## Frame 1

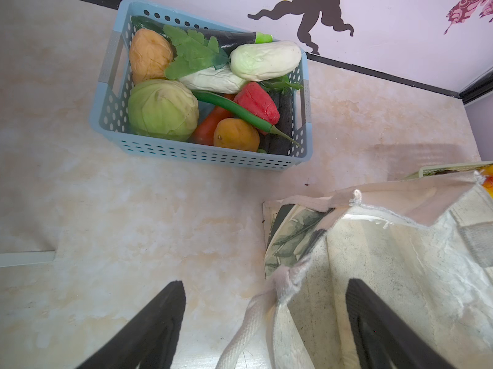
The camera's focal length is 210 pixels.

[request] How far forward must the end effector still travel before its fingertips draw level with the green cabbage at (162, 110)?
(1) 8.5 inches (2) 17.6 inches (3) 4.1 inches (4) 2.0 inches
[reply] 1
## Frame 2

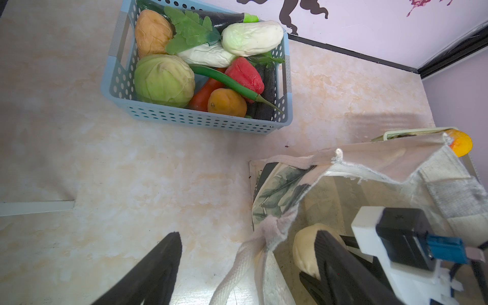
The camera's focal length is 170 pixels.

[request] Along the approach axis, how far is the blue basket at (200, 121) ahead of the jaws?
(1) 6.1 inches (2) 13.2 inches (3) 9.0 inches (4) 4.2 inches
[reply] 3
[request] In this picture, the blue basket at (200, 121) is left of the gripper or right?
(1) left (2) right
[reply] 1
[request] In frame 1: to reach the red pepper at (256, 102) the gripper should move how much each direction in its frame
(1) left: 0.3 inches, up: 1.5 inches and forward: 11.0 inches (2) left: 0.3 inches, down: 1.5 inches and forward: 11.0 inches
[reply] 1
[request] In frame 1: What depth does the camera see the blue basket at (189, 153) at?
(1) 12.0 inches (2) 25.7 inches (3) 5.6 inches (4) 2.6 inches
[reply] 1
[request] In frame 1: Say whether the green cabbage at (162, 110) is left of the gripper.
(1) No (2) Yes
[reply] 2
